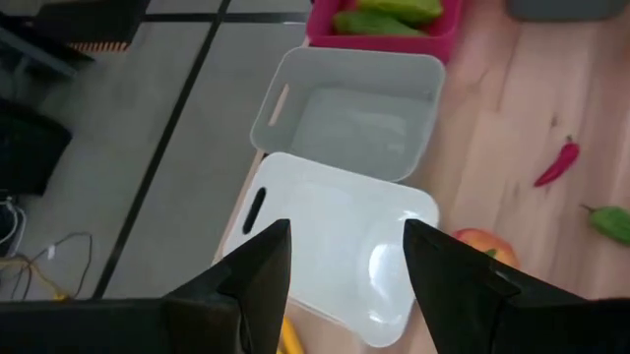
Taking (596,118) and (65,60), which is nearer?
(596,118)

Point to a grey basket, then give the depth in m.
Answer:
(345, 117), 0.426 m

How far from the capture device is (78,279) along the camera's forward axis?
175.4cm

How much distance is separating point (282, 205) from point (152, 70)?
209.5 cm

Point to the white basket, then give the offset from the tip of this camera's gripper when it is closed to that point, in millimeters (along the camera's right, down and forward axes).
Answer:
[325,220], offset (-1, 31, 281)

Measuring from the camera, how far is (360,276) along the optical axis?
35.7 cm

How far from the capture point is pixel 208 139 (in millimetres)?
1690

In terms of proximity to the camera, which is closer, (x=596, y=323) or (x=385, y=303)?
(x=596, y=323)

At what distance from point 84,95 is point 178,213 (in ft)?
4.646

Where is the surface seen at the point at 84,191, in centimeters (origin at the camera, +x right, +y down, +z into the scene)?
(-145.4, 7.0, 196.2)

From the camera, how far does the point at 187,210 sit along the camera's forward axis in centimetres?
160.2

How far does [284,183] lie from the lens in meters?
0.393

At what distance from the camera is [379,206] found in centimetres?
37.1

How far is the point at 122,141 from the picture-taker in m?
1.964

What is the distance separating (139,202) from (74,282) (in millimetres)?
587

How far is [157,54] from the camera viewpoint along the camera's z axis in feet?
6.866

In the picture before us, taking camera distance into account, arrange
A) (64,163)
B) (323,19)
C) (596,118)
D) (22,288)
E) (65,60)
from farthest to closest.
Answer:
(65,60) → (64,163) → (22,288) → (323,19) → (596,118)

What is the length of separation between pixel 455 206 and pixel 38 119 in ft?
8.702

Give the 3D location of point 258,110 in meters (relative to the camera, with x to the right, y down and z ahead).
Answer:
(-0.302, -0.352, 1.615)
